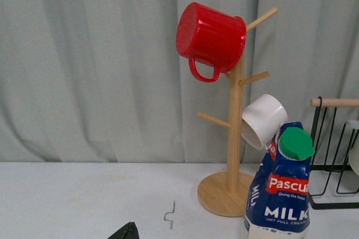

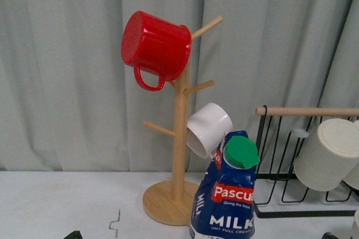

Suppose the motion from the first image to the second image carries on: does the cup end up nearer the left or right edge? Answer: left
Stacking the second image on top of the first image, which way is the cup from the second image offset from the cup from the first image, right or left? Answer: left
